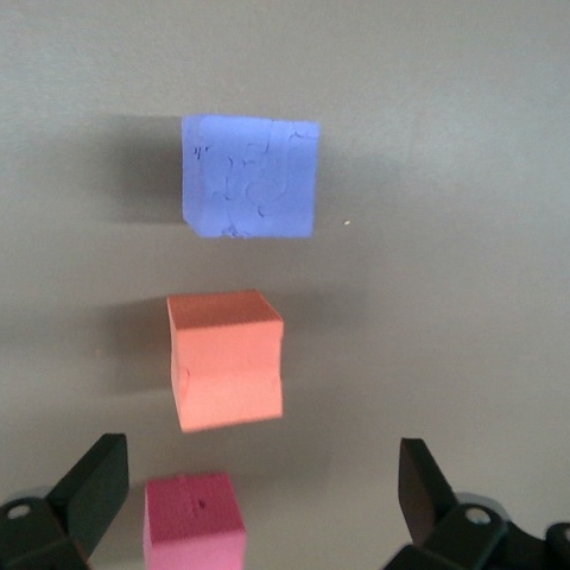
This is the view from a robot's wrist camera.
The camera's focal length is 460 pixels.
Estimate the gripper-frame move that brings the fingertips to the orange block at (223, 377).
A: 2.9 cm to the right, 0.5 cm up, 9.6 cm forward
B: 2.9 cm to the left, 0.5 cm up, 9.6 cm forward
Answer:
B
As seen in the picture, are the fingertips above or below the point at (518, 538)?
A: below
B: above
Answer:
B
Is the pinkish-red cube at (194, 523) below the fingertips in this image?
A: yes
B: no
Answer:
A
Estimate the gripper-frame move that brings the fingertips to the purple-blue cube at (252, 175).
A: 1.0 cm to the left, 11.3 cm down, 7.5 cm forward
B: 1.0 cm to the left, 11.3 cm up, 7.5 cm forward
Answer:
B
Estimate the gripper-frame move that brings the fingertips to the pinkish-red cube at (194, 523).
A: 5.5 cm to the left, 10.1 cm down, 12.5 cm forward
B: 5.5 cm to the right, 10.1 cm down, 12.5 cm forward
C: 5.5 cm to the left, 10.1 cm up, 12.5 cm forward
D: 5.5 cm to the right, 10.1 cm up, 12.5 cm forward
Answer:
A
